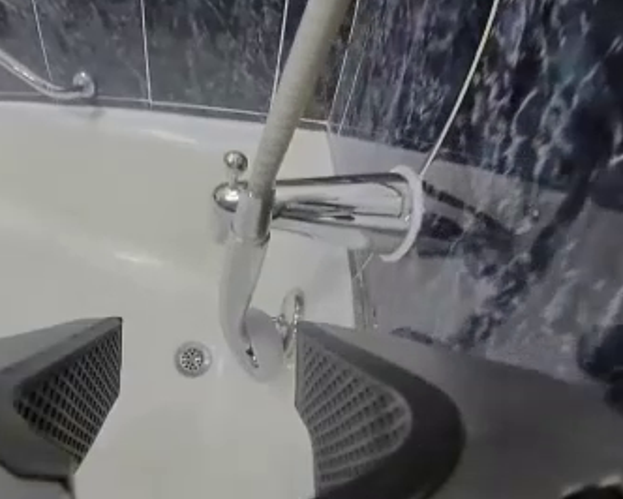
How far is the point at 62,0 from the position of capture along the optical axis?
0.749 ft

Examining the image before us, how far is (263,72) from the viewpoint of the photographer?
407mm

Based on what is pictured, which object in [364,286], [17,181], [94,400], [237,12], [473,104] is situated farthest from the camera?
[17,181]

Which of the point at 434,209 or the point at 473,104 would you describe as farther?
the point at 434,209

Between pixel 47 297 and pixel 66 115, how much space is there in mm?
421

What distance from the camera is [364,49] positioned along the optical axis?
32.1 cm

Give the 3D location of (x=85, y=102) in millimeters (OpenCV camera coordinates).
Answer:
(-438, -284, 388)

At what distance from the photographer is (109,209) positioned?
505 millimetres

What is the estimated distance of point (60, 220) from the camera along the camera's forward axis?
1.642ft

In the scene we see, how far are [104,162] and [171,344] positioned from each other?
40.2cm

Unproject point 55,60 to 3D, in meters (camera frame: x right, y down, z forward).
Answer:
(-0.465, -0.346, 0.306)

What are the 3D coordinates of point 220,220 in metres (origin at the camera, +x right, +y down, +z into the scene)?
(-0.076, -0.023, 0.232)

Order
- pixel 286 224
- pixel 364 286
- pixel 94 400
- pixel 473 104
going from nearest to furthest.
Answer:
1. pixel 94 400
2. pixel 473 104
3. pixel 286 224
4. pixel 364 286

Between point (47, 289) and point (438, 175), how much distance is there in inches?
29.13

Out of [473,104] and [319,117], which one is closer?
[473,104]

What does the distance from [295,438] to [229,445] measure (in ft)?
0.392

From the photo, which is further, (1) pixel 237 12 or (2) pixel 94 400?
(1) pixel 237 12

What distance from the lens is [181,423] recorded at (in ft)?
1.581

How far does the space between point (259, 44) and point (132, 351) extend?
0.628 metres

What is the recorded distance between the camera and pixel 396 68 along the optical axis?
240mm

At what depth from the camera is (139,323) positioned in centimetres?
52.7

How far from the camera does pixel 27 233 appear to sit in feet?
1.576

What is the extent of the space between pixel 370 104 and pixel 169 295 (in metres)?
0.527
